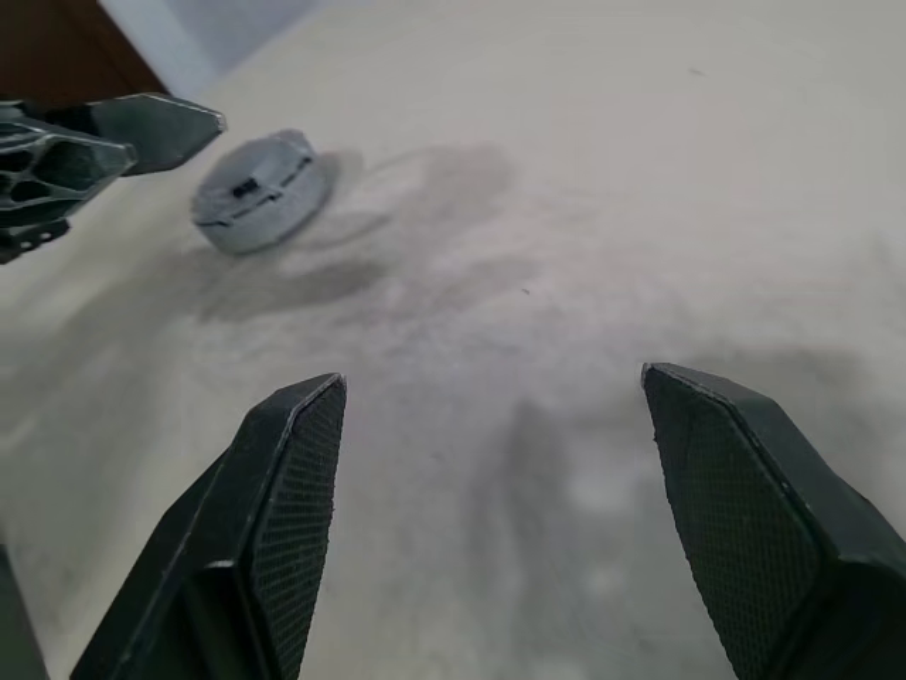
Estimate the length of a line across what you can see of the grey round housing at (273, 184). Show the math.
Physical span ≈ 7.1 cm
Endpoints: (202, 232), (316, 156)
Span in pixels = √((316 − 202)² + (232 − 156)²) = 137 px
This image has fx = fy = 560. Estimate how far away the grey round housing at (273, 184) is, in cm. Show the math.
Distance = focal length × physical span / span in pixels = 560 × 7.1 / 137 = 29.0 cm
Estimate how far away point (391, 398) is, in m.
0.195
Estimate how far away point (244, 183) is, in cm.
27.7
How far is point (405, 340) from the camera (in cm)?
21.1
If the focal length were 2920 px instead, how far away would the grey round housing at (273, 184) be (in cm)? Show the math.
Distance = focal length × physical span / span in pixels = 2920 × 7.1 / 137 = 151.3 cm
